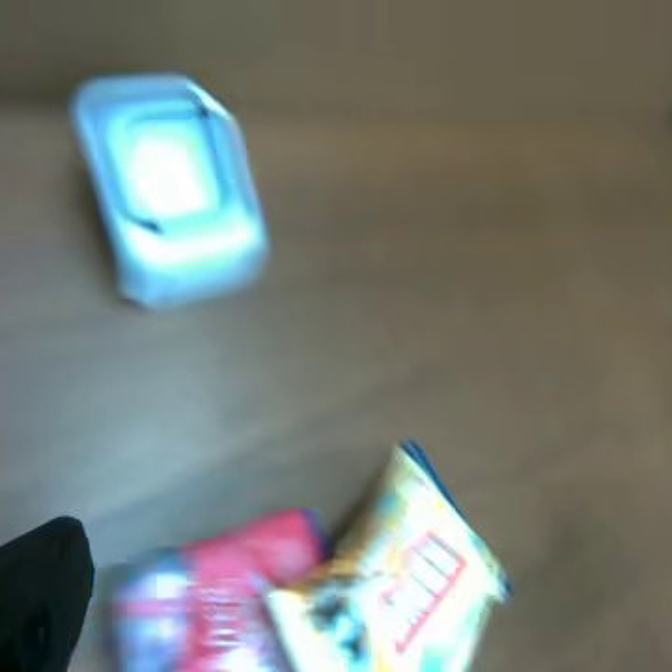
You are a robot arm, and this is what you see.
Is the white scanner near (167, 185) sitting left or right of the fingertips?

left

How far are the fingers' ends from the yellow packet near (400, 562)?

32.3 cm

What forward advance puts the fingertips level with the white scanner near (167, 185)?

31.7 cm

